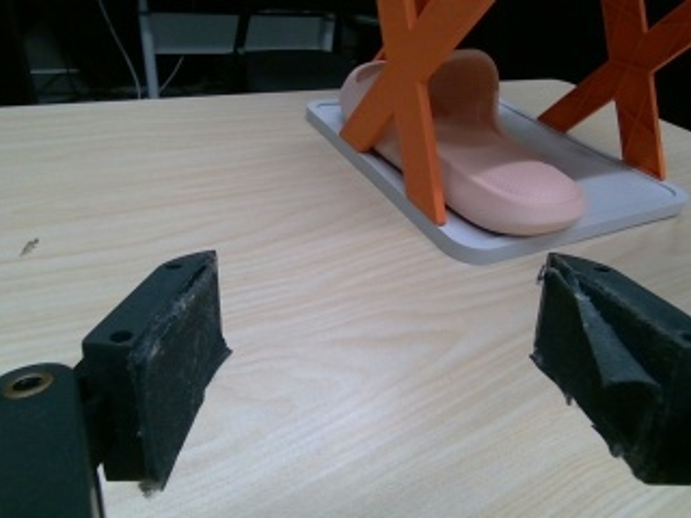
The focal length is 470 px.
Which is closer to where the photo was taken from, pixel (x=117, y=128) or pixel (x=346, y=46)? pixel (x=117, y=128)
If I drew a straight line from pixel (x=538, y=150) to pixel (x=191, y=275), how long would it be? Give it in inches. Just the number. 16.4
As seen in the photo, which lies farther from the camera: pixel (x=65, y=219) or pixel (x=191, y=275)? pixel (x=65, y=219)
